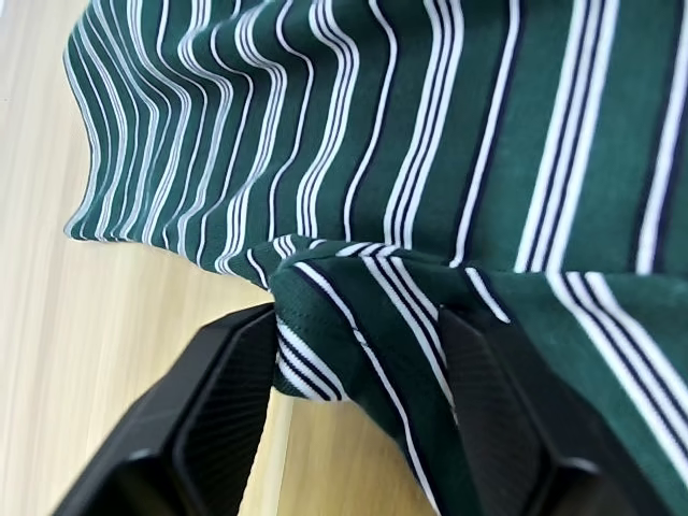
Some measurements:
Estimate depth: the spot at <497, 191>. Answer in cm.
About 9.5 centimetres
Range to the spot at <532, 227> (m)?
About 0.089 metres
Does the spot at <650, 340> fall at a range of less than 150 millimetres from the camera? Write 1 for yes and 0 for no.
1
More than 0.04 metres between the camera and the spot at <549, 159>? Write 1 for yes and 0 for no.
1
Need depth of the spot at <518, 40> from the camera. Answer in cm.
About 9.4 centimetres
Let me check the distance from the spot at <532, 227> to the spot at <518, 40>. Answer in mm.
About 55 millimetres
